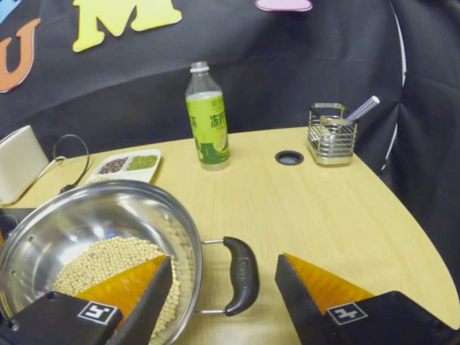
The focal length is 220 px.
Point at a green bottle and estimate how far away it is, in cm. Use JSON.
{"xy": [204, 96], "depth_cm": 32.3}
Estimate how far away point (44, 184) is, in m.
0.44
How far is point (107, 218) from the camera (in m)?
0.27
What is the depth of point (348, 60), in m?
0.50
